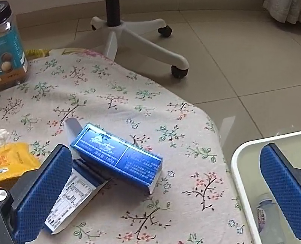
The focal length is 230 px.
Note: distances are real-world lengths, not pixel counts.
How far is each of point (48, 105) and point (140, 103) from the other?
6.46 inches

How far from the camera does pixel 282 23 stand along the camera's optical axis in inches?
47.02

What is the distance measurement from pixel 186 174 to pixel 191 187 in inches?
0.82

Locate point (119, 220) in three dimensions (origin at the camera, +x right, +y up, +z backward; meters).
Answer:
(-0.038, -0.121, -0.262)

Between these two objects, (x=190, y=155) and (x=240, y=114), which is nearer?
(x=190, y=155)

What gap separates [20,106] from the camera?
1.240 feet

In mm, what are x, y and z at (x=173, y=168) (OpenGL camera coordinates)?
(31, -63, -309)

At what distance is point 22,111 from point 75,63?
0.16m

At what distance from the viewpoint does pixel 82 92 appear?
400 mm

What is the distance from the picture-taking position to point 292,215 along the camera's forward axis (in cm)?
7.4

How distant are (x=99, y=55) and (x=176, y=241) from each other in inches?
16.09

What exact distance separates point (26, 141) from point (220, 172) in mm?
297

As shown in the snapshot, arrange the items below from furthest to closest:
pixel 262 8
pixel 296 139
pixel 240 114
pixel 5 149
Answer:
pixel 262 8
pixel 240 114
pixel 296 139
pixel 5 149

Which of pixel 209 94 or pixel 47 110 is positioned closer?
pixel 47 110

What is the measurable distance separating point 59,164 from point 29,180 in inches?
0.74

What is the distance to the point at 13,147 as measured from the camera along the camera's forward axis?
0.986 feet

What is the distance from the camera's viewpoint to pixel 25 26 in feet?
3.71

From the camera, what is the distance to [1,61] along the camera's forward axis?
1.176ft

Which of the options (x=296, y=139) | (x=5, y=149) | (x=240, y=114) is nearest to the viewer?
(x=5, y=149)

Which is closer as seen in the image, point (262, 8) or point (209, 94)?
point (209, 94)

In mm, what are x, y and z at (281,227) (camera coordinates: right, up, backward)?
(260, -231, -388)

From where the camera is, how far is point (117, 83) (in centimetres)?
45.3

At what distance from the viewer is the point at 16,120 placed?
355 millimetres
